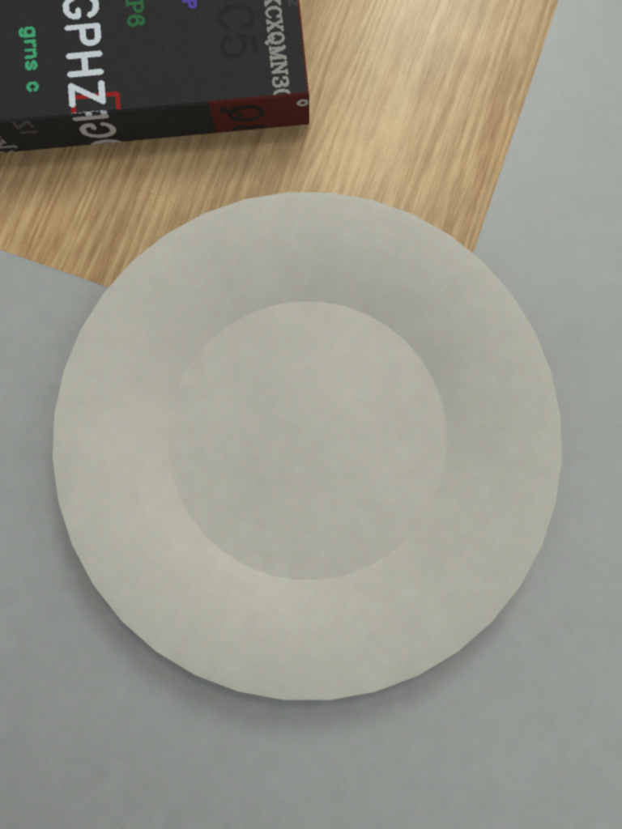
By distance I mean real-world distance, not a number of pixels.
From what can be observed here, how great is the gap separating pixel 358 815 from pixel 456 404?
17.4 centimetres

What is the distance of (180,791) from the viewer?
0.831 feet

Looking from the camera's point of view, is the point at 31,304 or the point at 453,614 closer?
the point at 453,614

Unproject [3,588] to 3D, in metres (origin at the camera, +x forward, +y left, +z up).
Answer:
(0.261, 0.130, -0.073)

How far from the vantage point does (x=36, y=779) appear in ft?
0.832

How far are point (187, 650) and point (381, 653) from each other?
77 millimetres

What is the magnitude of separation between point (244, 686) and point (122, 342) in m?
0.148

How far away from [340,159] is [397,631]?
20.5 cm

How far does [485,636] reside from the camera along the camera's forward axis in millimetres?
260

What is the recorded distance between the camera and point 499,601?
0.809 feet

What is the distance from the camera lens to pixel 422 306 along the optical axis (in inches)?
10.36

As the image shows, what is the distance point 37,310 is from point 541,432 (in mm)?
222

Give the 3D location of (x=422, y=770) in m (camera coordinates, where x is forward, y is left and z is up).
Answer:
(0.254, -0.046, -0.146)

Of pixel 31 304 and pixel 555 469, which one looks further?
pixel 31 304

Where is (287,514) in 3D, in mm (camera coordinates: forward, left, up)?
(260, 10, -42)

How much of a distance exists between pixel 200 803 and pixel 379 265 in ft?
0.771

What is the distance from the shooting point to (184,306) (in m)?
0.262

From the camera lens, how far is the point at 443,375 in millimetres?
264

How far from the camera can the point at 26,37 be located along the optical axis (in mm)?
259

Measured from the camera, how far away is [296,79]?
0.846 ft
